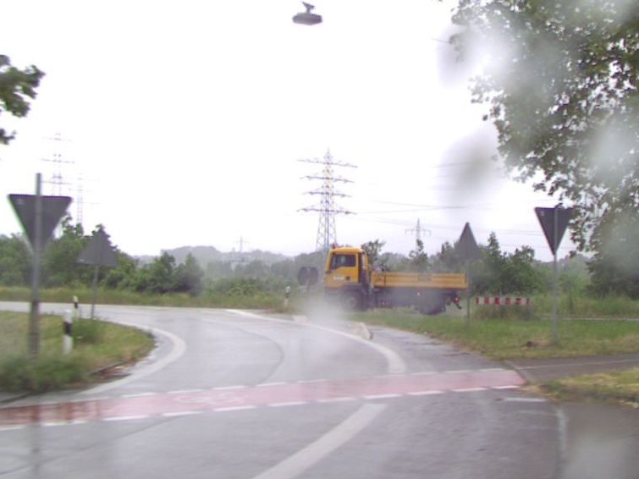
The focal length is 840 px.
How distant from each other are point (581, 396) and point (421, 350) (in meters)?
7.42

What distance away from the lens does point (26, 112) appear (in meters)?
16.1

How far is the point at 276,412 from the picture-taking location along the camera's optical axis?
9846mm

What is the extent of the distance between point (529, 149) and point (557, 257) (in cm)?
317

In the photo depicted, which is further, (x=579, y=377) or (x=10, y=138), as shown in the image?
(x=10, y=138)

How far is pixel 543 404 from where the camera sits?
400 inches

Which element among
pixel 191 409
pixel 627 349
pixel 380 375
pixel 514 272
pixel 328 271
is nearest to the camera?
pixel 191 409

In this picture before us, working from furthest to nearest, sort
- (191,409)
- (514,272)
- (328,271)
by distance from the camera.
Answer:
(514,272) → (328,271) → (191,409)

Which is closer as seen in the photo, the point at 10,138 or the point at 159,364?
the point at 10,138

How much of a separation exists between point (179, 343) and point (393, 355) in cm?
619

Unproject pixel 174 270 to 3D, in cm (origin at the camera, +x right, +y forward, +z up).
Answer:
(-861, 5018, -181)

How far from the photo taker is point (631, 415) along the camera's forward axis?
921 centimetres

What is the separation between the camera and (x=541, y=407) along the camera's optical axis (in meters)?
9.75

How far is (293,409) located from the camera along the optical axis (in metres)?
10.1

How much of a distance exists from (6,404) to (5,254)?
4786 cm

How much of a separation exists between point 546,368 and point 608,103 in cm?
651

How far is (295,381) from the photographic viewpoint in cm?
1288

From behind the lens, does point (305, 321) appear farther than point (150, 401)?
Yes

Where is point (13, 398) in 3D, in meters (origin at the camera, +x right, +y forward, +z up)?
(-4.86, 13.28, -2.43)

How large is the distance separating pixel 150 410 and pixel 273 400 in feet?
5.13

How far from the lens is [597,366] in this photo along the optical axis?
14.4 m

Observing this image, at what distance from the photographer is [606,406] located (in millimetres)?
9921

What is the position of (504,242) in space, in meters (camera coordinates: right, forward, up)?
(11.10, 50.46, -0.22)
